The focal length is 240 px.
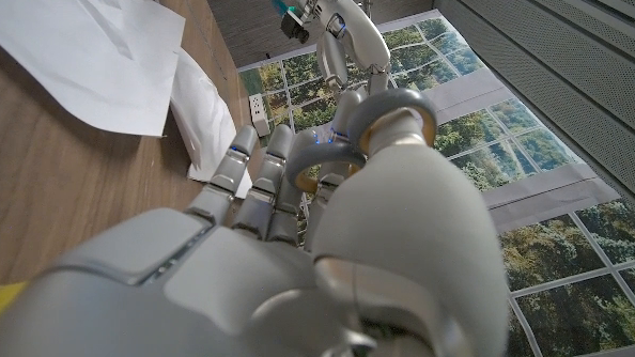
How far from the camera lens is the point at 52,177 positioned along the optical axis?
147 mm

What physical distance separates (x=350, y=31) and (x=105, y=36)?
26.2 cm

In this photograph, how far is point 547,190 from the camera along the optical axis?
21.90 inches

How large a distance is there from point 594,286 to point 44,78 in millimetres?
832

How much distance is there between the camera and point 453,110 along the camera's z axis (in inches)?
29.15

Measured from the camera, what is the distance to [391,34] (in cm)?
102.7

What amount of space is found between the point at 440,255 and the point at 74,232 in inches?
8.08

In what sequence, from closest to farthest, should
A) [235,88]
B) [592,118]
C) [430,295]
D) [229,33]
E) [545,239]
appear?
[430,295] → [545,239] → [235,88] → [592,118] → [229,33]

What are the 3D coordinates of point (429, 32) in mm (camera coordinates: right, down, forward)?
(459, -551, 985)

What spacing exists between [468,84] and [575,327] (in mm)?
638

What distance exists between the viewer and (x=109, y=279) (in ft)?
0.163

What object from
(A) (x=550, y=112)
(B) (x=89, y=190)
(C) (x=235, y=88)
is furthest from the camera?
(A) (x=550, y=112)

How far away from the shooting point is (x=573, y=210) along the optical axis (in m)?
0.527

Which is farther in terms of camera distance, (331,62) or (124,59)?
(331,62)

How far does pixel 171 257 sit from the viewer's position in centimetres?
5.9

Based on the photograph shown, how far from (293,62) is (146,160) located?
0.941 m

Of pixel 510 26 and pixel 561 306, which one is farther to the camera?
pixel 510 26

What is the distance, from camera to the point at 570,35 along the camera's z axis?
1168mm

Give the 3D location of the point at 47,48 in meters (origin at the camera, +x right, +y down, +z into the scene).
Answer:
(-0.182, -0.081, 0.165)

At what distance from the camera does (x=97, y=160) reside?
0.182 metres

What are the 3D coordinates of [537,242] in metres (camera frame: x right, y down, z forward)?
(0.489, 0.131, 0.521)
